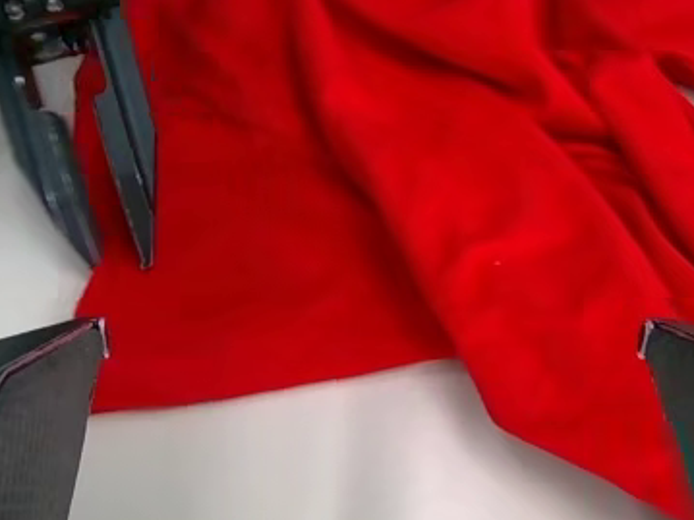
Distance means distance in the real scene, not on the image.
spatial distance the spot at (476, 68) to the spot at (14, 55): 0.156 m
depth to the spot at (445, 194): 0.243 m
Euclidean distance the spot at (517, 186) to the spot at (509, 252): 0.027 m
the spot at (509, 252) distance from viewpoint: 0.231 m
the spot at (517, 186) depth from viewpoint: 0.246 m
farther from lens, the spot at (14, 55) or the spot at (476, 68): The spot at (476, 68)
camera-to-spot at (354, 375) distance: 0.219 m
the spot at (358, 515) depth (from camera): 0.199 m
